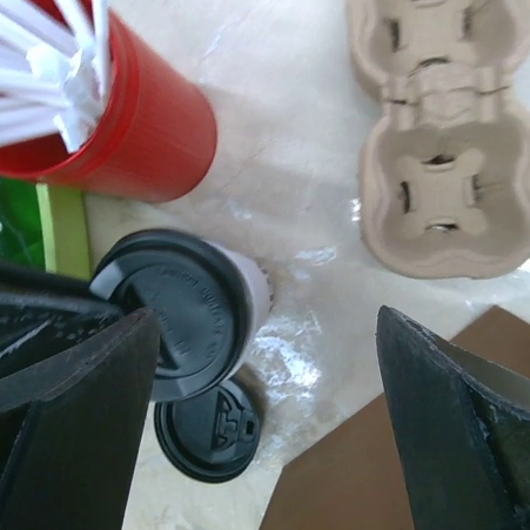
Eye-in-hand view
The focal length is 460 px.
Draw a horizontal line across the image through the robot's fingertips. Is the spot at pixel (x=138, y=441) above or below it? Below
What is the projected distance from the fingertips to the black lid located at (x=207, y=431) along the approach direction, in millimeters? 53 mm
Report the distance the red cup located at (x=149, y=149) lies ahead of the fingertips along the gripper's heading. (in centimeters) 14.8 cm
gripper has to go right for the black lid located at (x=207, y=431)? Nope
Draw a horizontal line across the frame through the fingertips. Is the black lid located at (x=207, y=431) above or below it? Below
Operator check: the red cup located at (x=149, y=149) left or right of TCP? Left
